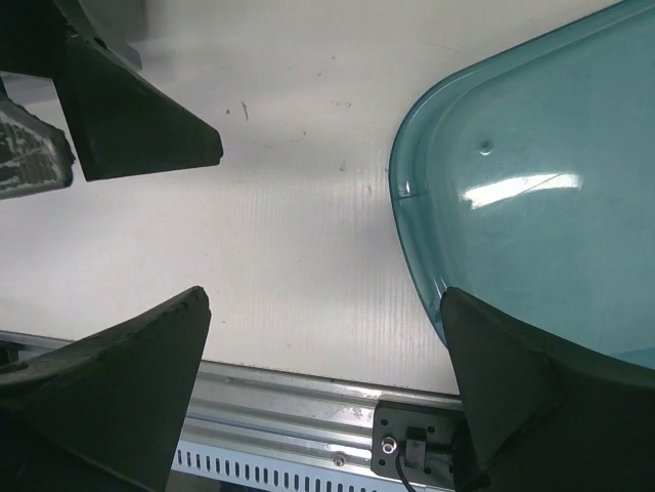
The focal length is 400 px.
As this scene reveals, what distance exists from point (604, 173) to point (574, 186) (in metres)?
0.021

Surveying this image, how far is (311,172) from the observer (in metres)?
0.335

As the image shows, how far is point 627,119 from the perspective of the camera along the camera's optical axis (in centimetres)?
27.7

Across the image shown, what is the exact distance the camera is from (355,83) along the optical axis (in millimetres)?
317

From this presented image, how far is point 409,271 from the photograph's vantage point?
32.7 cm

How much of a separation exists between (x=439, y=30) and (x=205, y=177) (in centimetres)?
22.8

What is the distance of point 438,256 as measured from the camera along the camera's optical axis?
1.048 ft

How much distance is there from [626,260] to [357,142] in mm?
220

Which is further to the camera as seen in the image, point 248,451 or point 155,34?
point 248,451

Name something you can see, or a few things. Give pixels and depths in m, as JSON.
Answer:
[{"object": "metal rail", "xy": [308, 419], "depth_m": 0.375}]

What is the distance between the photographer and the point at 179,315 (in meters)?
0.120

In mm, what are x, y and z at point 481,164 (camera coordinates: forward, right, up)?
(303, 116, 64)

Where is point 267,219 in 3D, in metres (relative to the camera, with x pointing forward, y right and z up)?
(0.351, -0.054, 0.026)

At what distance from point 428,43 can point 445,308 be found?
236mm

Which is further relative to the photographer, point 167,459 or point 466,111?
point 466,111

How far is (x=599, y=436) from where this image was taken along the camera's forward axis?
6.4 cm

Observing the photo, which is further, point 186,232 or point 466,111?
point 186,232

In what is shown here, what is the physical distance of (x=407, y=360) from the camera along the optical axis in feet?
1.116
